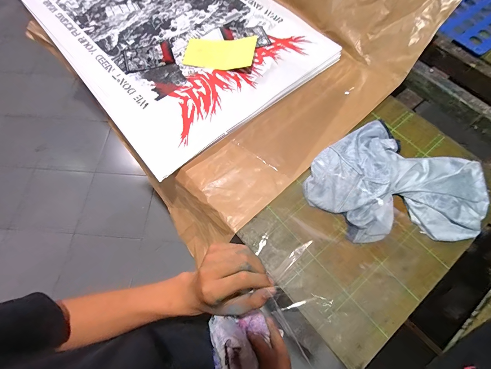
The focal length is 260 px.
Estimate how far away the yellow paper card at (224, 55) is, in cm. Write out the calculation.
Opposite edges: (183, 55), (254, 52)
Physical span ≈ 21.1 cm
Apparent span = √((254 - 183)² + (55 - 52)²) = 71 px
Distance from the camera = focal length · physical span / apparent span = 260 · 21.1 / 71 = 77.3 cm
